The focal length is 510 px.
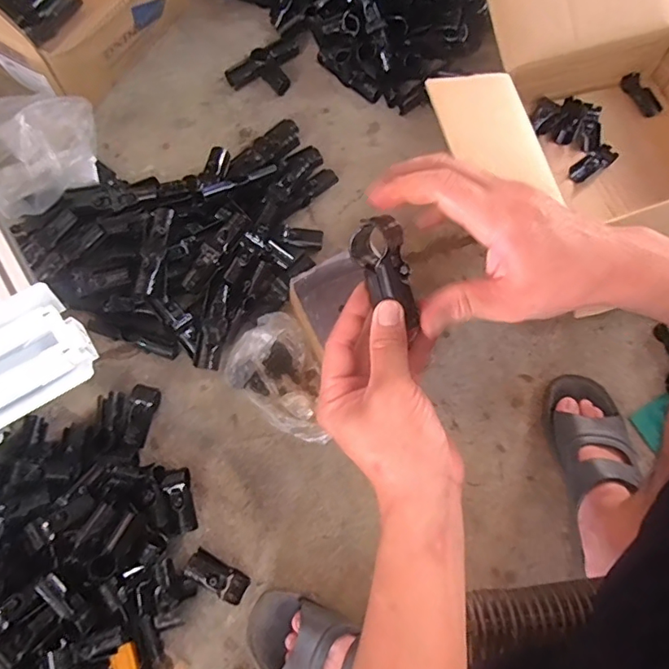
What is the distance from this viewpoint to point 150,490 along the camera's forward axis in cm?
66.0

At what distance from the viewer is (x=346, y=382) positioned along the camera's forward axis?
1.139 ft

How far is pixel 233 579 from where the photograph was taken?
2.123 ft

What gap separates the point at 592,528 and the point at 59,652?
2.134 ft

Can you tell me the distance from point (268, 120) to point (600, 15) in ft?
1.77

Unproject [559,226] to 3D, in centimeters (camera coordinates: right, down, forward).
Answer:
(13.8, -6.6, 31.1)

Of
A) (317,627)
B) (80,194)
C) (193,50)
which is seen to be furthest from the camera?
(193,50)

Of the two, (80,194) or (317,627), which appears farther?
(80,194)

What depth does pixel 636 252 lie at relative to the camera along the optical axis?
31.5cm

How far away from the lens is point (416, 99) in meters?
0.86

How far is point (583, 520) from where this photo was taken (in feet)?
2.11

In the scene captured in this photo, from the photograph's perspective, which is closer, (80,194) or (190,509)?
(190,509)

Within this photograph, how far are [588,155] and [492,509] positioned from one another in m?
0.57

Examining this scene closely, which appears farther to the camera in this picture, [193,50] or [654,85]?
[193,50]

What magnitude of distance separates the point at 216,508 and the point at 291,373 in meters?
0.21

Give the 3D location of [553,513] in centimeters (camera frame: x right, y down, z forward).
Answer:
(30.8, 25.2, 71.0)

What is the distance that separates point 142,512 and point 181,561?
8.1cm

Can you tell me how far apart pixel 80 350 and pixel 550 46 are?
77.6 cm

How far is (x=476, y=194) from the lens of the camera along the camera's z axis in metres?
0.31

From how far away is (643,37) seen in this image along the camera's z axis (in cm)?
79.1

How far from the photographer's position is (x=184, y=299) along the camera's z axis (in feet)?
2.51

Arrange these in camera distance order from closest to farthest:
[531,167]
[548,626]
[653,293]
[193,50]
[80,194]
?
[653,293]
[548,626]
[531,167]
[80,194]
[193,50]

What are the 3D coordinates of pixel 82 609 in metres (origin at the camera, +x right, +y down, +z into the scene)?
(-0.299, 0.326, 0.600)
